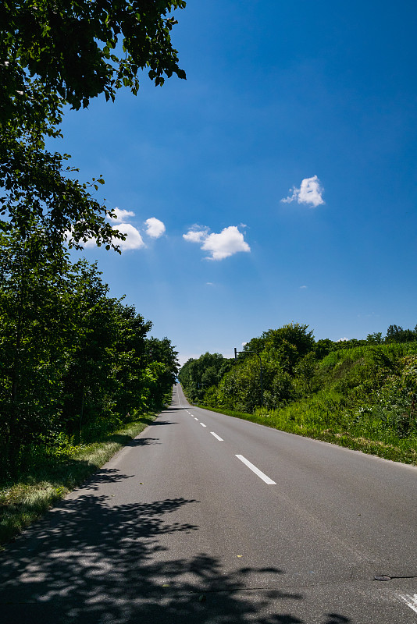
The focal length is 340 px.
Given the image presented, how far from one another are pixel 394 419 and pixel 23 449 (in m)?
11.9

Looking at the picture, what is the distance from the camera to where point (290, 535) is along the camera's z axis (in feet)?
12.8

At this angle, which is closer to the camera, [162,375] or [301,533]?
[301,533]

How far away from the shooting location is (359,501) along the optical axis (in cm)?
507

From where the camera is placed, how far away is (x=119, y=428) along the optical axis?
1816 centimetres

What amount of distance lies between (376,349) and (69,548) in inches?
806

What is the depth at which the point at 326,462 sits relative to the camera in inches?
316

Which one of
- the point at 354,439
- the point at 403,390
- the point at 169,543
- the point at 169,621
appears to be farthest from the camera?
the point at 403,390

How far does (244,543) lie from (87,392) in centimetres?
1081

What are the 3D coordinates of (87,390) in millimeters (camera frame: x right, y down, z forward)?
(-4732, 3058, 13211)

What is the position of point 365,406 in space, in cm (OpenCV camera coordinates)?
(714, 430, 1538)

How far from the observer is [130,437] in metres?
14.8

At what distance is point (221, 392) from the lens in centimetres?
5116

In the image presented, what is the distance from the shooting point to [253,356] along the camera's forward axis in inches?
1650

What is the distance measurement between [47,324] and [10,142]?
3678 millimetres

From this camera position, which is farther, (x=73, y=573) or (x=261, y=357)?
(x=261, y=357)

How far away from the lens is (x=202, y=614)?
2516 mm

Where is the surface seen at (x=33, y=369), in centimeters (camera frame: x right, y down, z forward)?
(-384, 126, 742)

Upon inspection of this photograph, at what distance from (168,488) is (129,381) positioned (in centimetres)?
1562

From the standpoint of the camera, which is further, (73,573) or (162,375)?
(162,375)

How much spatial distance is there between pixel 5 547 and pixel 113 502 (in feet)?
6.13

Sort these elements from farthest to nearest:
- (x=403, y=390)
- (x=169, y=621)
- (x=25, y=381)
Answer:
(x=403, y=390) > (x=25, y=381) > (x=169, y=621)

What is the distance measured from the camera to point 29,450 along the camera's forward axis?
25.6ft
